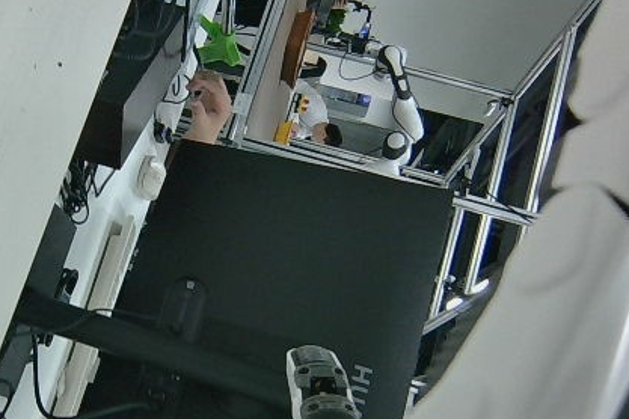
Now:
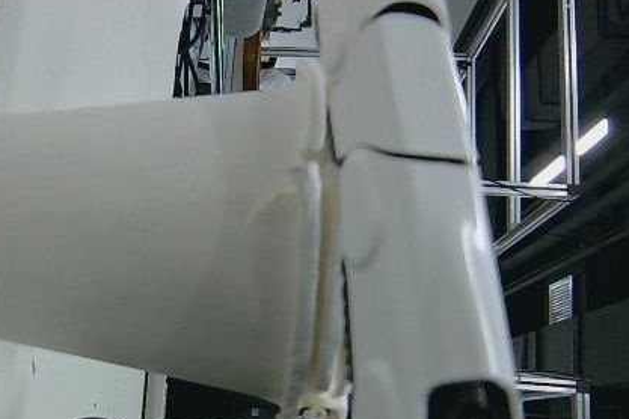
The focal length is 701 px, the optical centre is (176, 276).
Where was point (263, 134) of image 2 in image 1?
out of view
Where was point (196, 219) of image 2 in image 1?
out of view
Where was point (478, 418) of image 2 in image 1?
on the gripper
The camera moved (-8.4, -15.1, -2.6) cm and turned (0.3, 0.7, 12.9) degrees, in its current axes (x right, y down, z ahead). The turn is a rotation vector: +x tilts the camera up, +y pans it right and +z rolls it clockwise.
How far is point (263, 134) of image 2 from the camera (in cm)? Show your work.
Match in image 1: out of view, so can't triangulate
Estimated depth ≈ 14.2 cm
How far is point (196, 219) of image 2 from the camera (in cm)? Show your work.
Match in image 1: out of view, so can't triangulate
Estimated depth ≈ 14.3 cm
